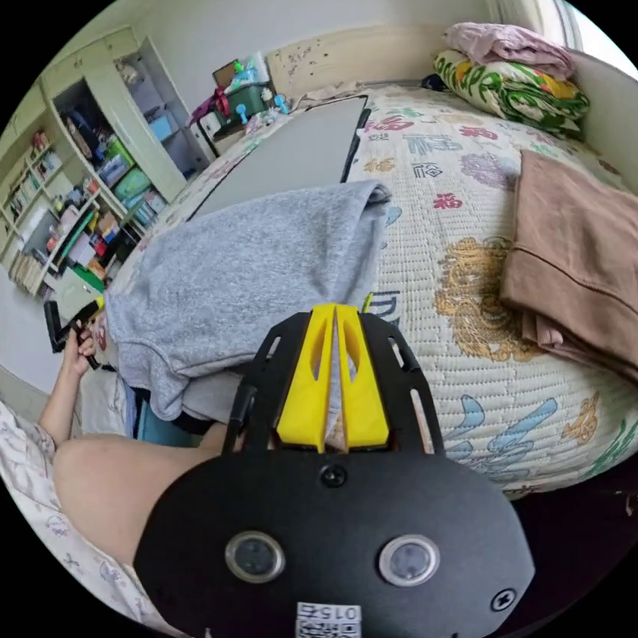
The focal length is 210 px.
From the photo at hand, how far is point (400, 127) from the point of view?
1.996 feet

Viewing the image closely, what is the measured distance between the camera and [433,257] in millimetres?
303

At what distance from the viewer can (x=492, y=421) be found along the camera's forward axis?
0.181 metres

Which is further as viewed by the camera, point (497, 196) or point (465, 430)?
point (497, 196)

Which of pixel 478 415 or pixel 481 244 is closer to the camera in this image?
pixel 478 415

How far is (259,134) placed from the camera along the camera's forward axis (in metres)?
1.280

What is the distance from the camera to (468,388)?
0.685 feet

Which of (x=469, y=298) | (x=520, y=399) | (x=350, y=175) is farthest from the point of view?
(x=350, y=175)

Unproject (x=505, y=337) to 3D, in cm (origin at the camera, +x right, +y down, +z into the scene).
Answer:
(24.5, 2.6, 21.6)

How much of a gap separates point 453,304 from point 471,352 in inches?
2.77

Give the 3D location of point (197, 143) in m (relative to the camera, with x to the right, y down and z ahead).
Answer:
(-1.816, -2.482, 2.189)

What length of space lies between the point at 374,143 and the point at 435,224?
0.479 metres

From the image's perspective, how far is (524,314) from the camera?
207mm

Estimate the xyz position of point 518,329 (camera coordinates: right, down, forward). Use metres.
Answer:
(0.270, 0.016, 0.213)

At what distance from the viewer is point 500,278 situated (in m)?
0.252

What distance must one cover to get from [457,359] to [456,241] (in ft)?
0.681

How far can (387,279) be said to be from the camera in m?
0.309

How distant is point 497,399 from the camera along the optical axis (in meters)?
0.189

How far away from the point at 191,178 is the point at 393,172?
4.070m

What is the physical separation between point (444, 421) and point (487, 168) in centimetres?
62.0

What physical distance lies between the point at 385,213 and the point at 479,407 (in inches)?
14.30

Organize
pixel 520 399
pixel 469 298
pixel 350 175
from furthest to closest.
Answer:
pixel 350 175 > pixel 469 298 > pixel 520 399

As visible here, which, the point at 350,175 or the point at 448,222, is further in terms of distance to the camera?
the point at 350,175
